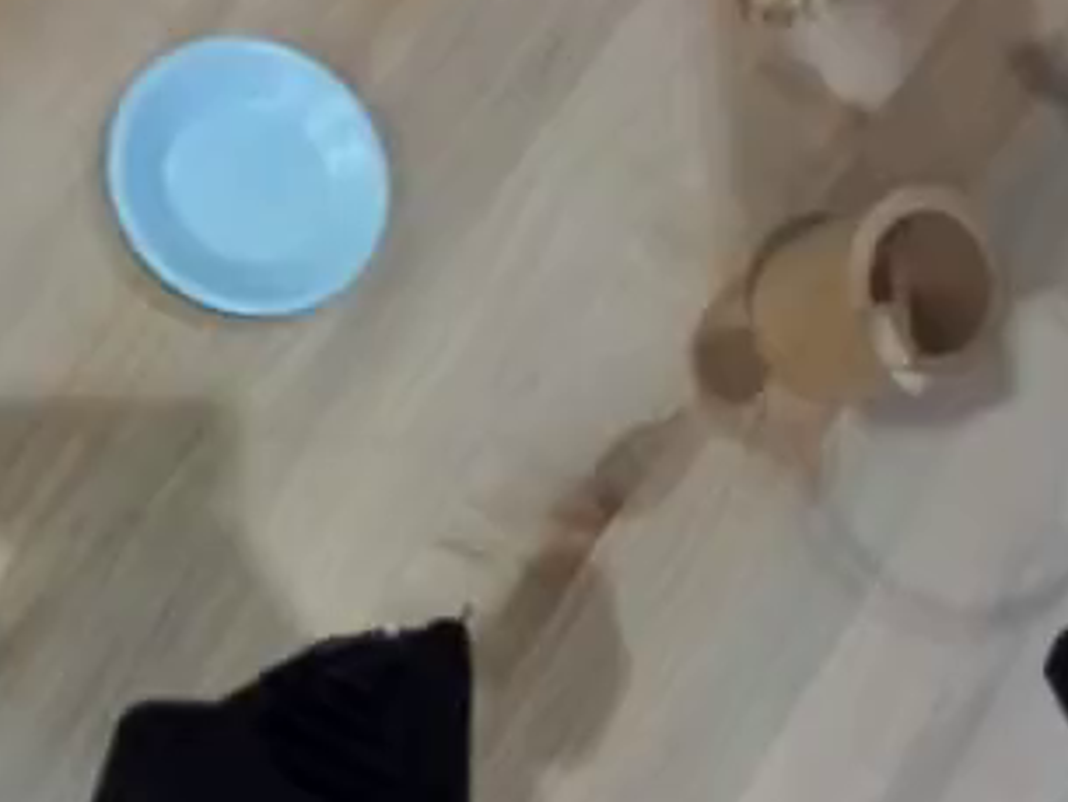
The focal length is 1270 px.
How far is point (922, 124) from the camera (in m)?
0.45
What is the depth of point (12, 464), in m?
0.35
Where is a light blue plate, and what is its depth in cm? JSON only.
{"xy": [250, 176], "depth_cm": 37.0}
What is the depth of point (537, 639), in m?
0.40
